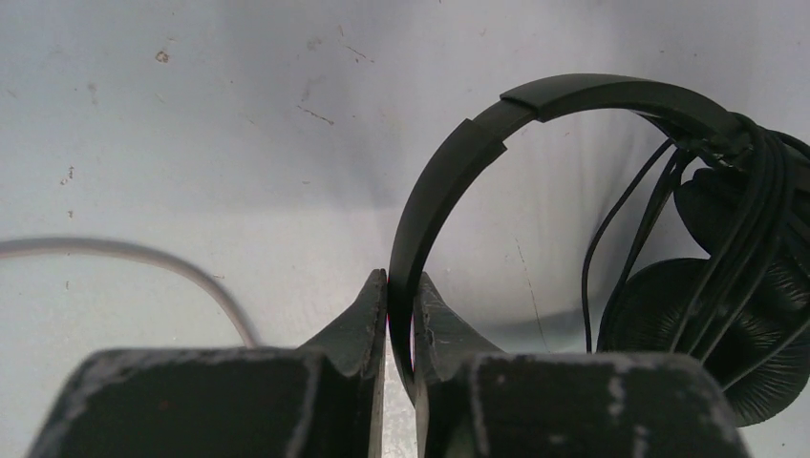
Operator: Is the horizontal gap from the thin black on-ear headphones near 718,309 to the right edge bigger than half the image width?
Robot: no
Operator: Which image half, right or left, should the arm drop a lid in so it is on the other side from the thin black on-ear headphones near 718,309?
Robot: left
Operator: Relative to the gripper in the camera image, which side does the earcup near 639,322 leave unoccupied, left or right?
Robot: left
